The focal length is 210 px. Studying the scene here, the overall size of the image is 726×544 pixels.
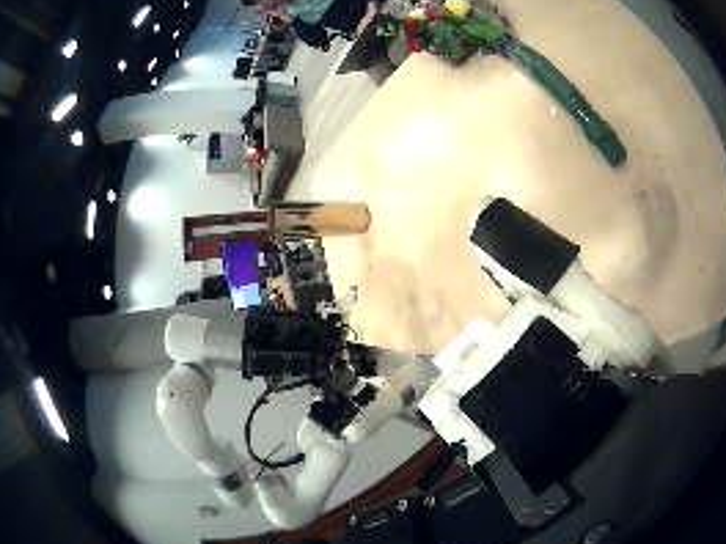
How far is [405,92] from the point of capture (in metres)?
0.417

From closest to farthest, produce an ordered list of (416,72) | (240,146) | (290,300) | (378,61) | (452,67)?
1. (452,67)
2. (416,72)
3. (378,61)
4. (290,300)
5. (240,146)

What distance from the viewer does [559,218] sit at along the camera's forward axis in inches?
9.20

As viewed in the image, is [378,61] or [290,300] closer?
[378,61]

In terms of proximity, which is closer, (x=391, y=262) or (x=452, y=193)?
(x=452, y=193)

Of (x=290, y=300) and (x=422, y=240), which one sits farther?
(x=290, y=300)

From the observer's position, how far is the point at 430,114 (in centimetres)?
38.0

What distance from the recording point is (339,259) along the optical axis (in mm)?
820

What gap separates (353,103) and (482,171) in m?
2.031

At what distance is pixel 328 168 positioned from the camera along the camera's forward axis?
0.788 m

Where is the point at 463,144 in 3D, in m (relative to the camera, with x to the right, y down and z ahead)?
(0.199, -0.255, 0.340)

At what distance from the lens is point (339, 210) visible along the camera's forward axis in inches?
22.25

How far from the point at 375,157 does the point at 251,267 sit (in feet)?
6.223

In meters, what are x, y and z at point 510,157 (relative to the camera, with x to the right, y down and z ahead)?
(0.256, -0.196, 0.276)

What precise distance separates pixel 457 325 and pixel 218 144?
4.841 meters

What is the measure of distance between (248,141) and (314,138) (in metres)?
1.118

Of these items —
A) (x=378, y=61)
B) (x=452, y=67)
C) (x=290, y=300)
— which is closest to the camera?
(x=452, y=67)

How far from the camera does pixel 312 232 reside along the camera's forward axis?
533 millimetres

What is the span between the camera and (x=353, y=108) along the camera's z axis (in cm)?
168.0

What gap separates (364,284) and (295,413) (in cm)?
180.1

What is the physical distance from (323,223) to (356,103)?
73.36 inches

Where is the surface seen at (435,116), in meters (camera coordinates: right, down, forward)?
(0.159, -0.347, 0.371)

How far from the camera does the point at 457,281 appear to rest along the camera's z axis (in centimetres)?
41.7
